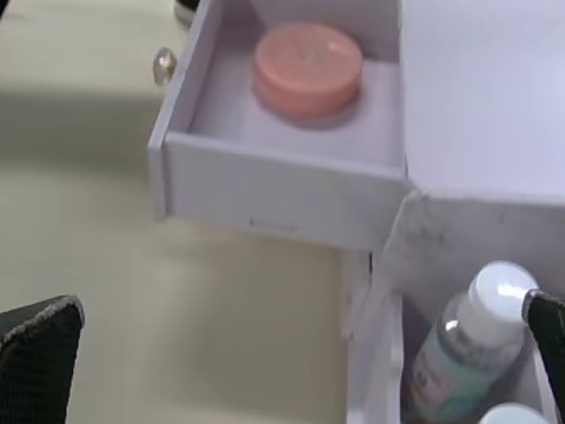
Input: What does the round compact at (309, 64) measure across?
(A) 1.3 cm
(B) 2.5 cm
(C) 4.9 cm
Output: (C)
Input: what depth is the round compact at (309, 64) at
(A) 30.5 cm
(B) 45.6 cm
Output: (A)
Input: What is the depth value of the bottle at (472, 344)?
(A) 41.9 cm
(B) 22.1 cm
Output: (B)
